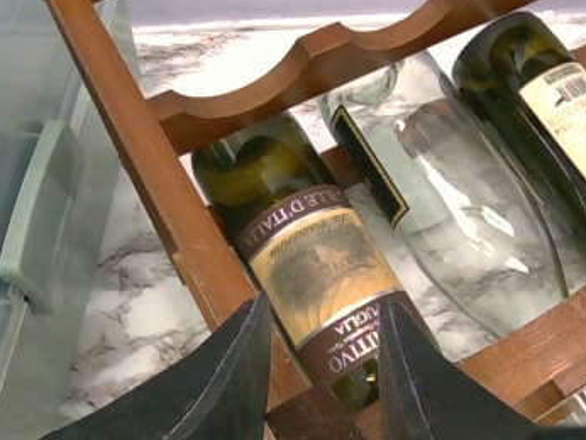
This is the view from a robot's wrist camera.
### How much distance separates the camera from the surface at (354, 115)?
41.4cm.

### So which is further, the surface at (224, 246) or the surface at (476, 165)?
The surface at (476, 165).

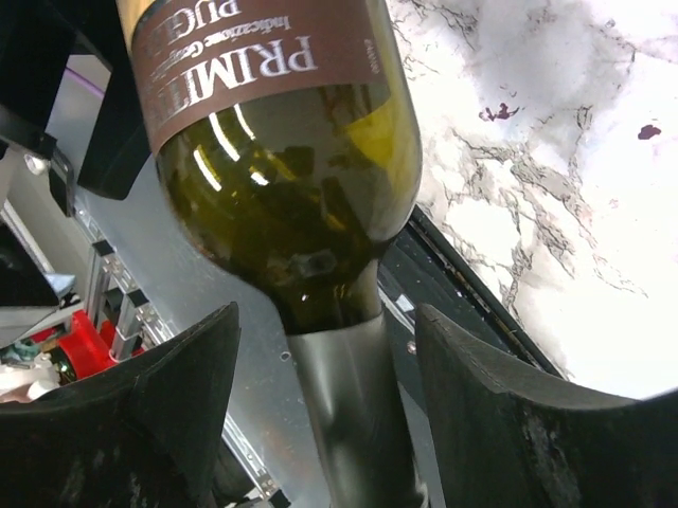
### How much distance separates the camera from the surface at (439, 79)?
28.2cm.

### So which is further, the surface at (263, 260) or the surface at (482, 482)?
The surface at (263, 260).

